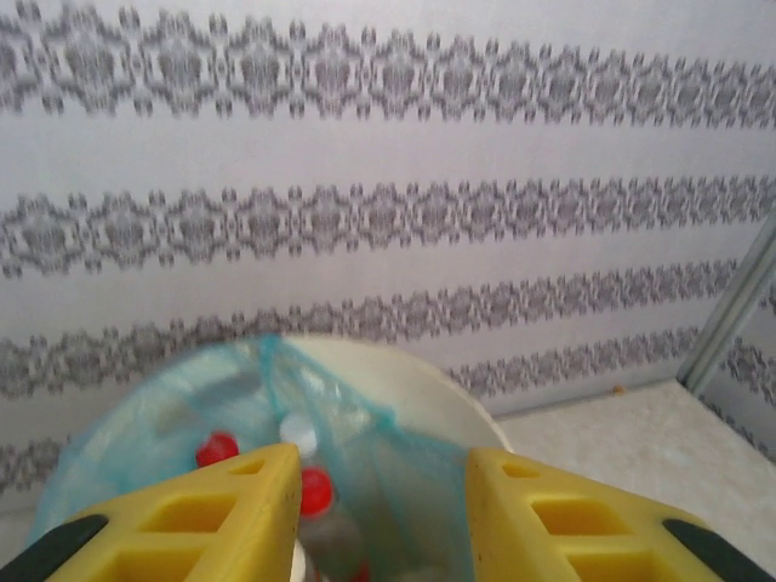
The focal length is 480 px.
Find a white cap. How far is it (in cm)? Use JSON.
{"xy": [297, 431], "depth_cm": 37.9}
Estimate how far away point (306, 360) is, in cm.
36.8
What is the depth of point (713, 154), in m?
0.601
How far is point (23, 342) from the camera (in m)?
0.429
